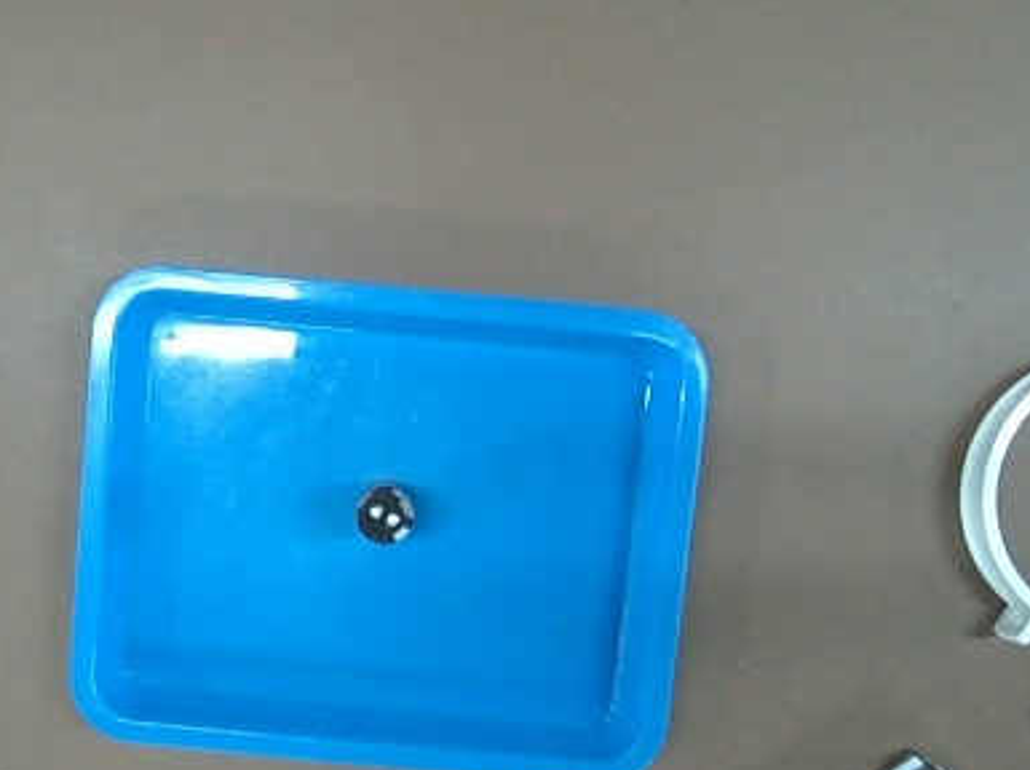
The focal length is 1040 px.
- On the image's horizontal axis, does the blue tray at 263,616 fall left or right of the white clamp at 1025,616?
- Left.
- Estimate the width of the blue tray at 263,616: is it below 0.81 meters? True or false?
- True.
